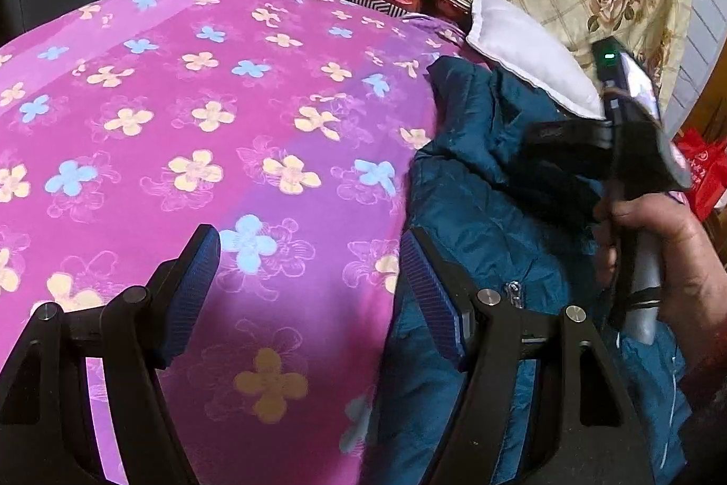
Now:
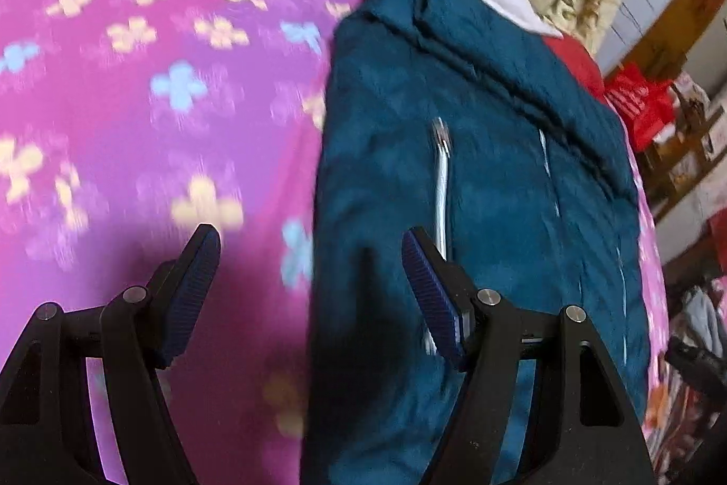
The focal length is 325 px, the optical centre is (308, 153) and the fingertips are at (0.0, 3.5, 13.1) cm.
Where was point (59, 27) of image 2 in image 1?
[118, 151]
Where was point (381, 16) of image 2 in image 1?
[458, 152]
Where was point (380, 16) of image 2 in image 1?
[457, 152]
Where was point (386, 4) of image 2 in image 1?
[465, 135]
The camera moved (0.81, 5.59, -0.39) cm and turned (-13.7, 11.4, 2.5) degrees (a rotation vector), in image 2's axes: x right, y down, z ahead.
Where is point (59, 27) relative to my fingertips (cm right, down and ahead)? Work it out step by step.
Match in image 1: (118, 151)
Lens distortion: too large to triangulate
Depth by eye ≈ 19.2 cm
Right of the camera ≈ -20.4 cm
Down from the camera ≈ -10.3 cm
Offset = (right, down, depth) - fingertips = (-20.4, -10.3, 19.2) - (0.0, 3.5, 13.1) = (-20.4, -13.8, 6.1) cm
Would closing now pinch that exact spot? no
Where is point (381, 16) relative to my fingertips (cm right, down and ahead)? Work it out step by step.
Match in image 1: (458, 152)
Lens distortion: too large to triangulate
Depth by eye ≈ 28.0 cm
Right of the camera ≈ 6.8 cm
Down from the camera ≈ -12.8 cm
Offset = (right, down, depth) - fingertips = (6.8, -12.8, 28.0) - (0.0, 3.5, 13.1) = (6.8, -16.3, 14.9) cm
Would closing now pinch that exact spot? no
